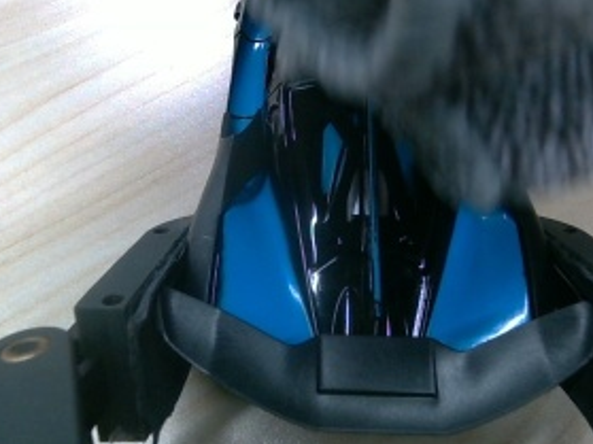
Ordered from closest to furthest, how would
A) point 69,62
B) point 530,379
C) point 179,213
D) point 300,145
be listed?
point 530,379, point 300,145, point 179,213, point 69,62

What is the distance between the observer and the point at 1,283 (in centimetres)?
11.2

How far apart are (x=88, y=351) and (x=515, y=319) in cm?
6.1

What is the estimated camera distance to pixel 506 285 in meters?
0.068

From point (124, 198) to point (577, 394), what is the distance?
10.9 cm

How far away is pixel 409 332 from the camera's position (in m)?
0.068

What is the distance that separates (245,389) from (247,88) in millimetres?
53

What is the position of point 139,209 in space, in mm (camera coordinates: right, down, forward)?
(-41, -3, 121)

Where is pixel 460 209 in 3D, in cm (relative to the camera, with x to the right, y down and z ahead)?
(2.7, -0.2, 7.5)

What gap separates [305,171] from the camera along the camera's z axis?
7.8 cm

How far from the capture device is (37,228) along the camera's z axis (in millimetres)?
119

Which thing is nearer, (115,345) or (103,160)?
(115,345)

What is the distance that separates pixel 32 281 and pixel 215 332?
0.231ft

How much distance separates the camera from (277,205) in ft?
0.252

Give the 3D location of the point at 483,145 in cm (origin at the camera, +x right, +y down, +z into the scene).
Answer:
(3.1, -1.3, 7.5)

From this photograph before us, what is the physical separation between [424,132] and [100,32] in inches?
4.95

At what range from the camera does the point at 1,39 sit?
0.508ft

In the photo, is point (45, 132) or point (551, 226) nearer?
point (551, 226)

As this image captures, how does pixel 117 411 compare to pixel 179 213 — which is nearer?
pixel 117 411

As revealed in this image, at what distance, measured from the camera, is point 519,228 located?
0.241ft

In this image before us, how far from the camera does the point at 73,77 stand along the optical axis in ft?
0.476

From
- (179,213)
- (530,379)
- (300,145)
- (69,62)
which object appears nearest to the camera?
(530,379)
